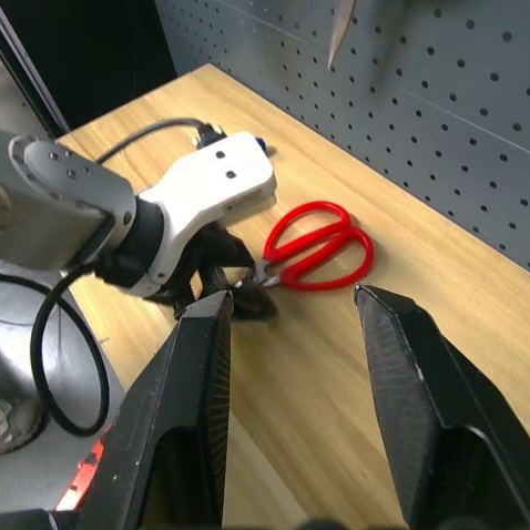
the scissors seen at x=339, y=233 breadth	9.3 cm
